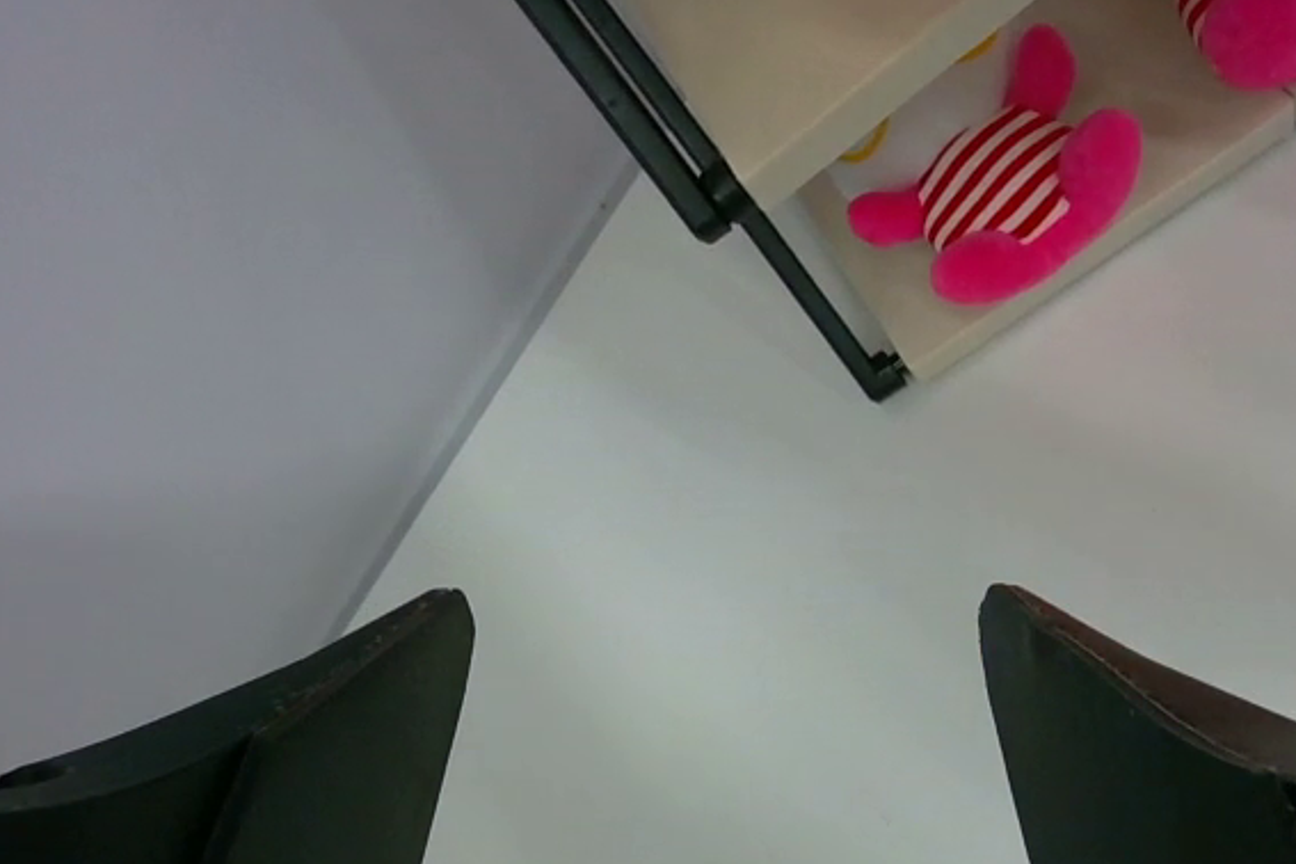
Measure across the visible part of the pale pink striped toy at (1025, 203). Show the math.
Physical size ≈ 8.3 cm
Endpoints: (958, 134), (1073, 252)
Size in pixels = √((1073 − 958)² + (252 − 134)²) = 165 px
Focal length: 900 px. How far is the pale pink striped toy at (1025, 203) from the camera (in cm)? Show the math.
Depth = focal length × physical size / size in pixels = 900 × 8.3 / 165 = 45.3 cm
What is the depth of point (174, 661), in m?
0.665
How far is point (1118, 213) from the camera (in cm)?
46.8
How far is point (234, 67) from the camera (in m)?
0.491
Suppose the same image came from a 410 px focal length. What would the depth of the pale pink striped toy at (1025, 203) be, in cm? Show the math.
Depth = focal length × physical size / size in pixels = 410 × 8.3 / 165 = 20.6 cm
